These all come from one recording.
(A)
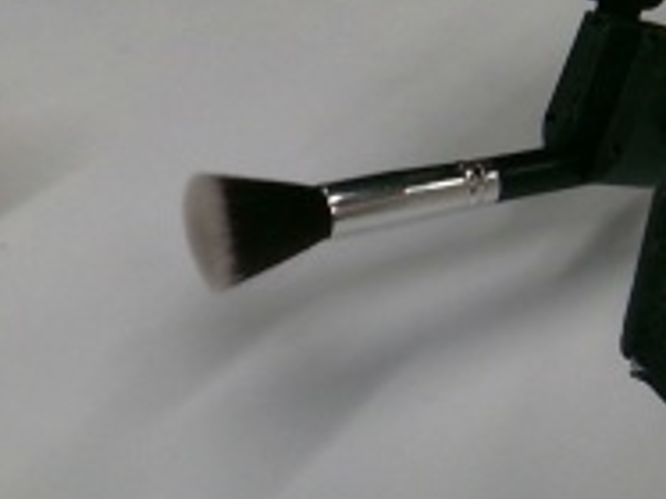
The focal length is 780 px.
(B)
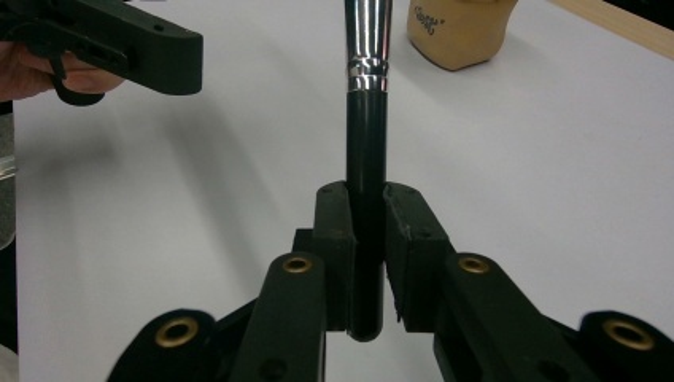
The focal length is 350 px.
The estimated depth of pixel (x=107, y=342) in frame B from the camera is 16.0 cm.
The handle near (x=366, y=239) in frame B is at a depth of 8.8 cm.
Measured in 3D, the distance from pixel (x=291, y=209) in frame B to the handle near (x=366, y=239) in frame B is 12.3 cm.
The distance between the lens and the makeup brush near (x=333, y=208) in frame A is 18.8 cm.
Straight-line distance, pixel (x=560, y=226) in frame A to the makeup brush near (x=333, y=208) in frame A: 8.7 cm.
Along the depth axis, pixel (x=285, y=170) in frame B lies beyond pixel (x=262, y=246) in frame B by 3.3 cm.
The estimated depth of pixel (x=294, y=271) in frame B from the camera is 6.3 cm.
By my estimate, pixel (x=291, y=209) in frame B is 20.6 cm from the camera.
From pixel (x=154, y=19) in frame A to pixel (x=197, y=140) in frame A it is 13.5 cm.
